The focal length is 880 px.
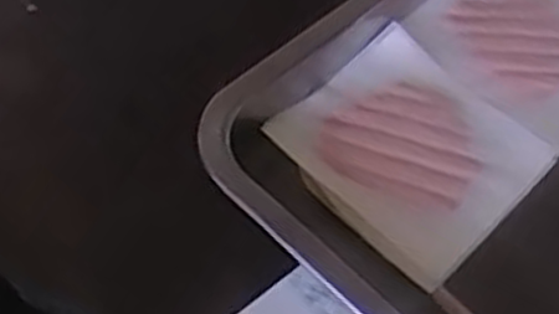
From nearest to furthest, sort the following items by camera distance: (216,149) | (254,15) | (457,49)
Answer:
(216,149)
(457,49)
(254,15)

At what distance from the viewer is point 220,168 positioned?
1.291 feet

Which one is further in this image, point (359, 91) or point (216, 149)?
point (359, 91)

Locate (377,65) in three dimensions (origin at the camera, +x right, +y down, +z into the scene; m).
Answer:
(0.052, -0.049, 0.478)

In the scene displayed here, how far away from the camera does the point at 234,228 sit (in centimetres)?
118.5

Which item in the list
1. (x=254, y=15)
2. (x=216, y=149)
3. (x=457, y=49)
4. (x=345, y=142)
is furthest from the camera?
(x=254, y=15)

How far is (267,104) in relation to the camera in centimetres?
44.7

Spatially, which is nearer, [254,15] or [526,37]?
[526,37]

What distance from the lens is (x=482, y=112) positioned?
1.554 feet

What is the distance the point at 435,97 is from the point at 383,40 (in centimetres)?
4.2

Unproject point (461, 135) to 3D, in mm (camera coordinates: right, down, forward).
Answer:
(93, -11, 464)

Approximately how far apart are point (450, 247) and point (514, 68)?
128 mm

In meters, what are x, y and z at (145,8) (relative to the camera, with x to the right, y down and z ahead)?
(-0.250, -0.279, 1.624)

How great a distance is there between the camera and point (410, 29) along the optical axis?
1.624ft

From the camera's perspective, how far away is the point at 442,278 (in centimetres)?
41.2

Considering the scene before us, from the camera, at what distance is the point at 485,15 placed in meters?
0.512

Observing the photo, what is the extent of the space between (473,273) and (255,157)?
117 millimetres

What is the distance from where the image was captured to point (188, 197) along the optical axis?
4.002 ft

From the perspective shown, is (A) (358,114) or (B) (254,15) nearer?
(A) (358,114)

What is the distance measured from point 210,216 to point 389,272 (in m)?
0.784

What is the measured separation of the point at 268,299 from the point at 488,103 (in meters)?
0.162

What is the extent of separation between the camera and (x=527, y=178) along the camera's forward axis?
1.490 ft

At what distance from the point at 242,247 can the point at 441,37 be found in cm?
71.7
